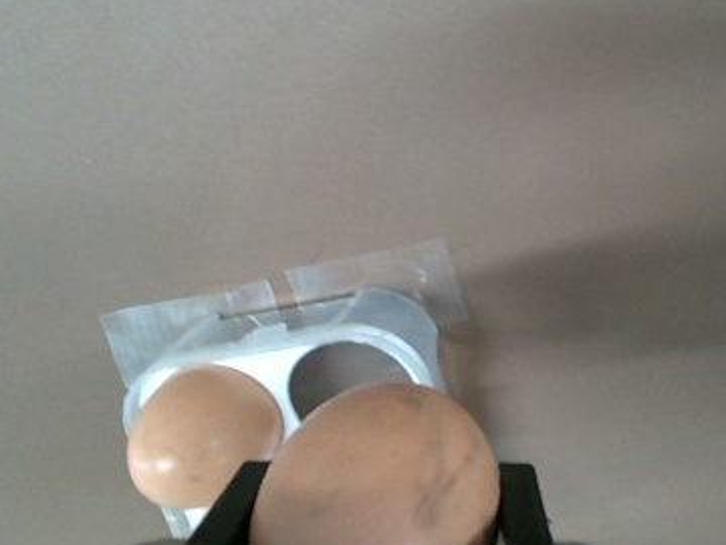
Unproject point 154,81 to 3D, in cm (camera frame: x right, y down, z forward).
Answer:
(-6.6, -6.1, 25.4)

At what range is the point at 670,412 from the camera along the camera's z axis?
0.261 meters

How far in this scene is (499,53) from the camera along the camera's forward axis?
22.6 cm

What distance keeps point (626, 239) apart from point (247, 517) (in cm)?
15.3

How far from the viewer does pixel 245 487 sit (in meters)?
0.149

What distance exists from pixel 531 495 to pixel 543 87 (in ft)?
0.429

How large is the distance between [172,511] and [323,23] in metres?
0.157

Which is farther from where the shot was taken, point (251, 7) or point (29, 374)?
point (29, 374)

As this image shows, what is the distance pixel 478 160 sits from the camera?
0.241 metres

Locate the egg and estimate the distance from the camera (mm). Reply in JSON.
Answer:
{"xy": [378, 517], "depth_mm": 122}

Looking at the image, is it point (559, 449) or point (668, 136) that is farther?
point (559, 449)

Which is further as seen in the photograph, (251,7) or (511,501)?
(251,7)

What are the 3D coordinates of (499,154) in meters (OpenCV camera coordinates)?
(0.043, -0.037, 0.239)

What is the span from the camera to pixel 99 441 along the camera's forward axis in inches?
12.48

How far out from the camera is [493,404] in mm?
275

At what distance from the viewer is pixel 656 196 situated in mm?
233

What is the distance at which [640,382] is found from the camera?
0.259 meters

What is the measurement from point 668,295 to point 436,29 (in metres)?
0.112
